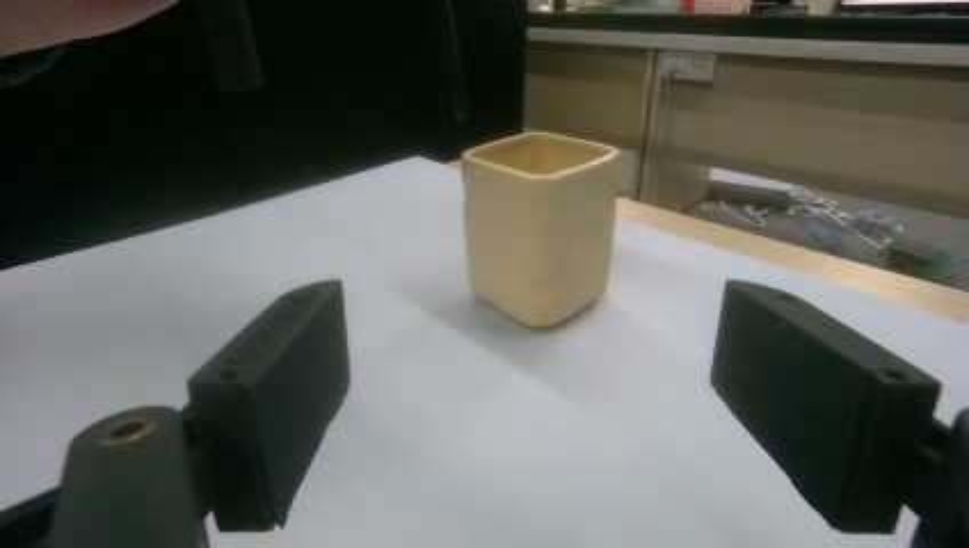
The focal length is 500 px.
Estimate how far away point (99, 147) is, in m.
0.67
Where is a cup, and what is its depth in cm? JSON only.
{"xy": [540, 176], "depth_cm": 28.1}
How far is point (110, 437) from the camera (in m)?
0.06
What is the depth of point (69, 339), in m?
0.35
